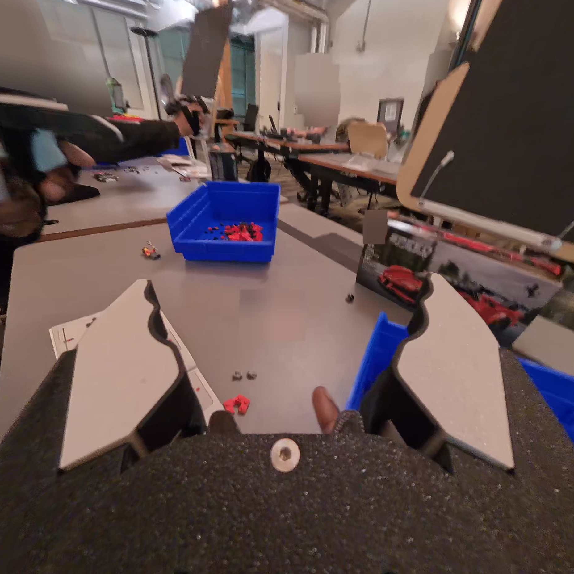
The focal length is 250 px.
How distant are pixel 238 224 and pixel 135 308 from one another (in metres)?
0.664

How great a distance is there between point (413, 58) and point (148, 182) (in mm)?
4980

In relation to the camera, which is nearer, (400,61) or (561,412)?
(561,412)

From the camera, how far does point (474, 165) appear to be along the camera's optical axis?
1.360 feet

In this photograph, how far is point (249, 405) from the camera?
11.26 inches

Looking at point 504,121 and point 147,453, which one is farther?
point 504,121

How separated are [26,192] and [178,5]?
21.242ft

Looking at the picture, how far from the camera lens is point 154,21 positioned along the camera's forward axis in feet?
15.242

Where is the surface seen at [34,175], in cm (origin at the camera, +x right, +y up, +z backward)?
(-20.6, 9.1, -20.3)

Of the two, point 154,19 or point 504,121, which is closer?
point 504,121

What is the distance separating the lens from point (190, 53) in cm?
102.1

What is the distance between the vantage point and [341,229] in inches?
29.95

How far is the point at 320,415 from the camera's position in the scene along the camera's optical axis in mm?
283

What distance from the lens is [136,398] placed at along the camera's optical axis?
0.212 feet

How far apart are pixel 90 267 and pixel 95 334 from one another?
0.517 meters

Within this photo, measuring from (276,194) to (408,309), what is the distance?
1.557ft

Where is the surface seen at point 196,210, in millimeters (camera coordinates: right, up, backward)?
(-224, 189, -614)

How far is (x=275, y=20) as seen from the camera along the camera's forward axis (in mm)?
4705

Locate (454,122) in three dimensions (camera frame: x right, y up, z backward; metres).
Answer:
(0.294, 0.290, -0.432)

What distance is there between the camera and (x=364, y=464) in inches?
1.91

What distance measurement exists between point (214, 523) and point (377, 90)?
5.811 metres

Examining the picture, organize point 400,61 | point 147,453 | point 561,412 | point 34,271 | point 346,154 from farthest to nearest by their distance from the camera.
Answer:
point 400,61 > point 346,154 > point 34,271 > point 561,412 > point 147,453

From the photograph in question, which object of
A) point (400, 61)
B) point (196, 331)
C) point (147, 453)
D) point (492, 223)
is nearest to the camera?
point (147, 453)
